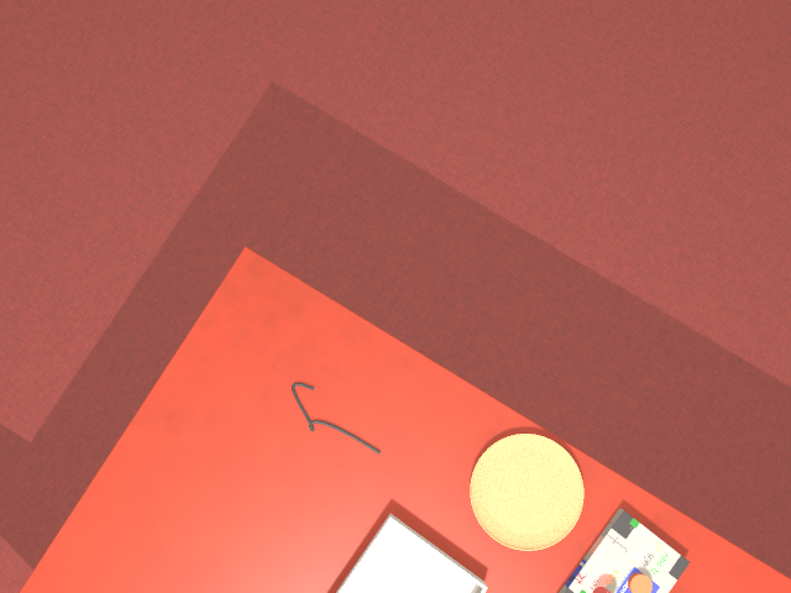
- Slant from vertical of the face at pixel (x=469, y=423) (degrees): 90
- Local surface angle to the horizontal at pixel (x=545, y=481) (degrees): 0
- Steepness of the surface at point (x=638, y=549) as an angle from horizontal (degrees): 0
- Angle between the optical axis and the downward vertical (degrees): 8
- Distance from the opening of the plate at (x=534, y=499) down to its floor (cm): 1
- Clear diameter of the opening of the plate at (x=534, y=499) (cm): 18
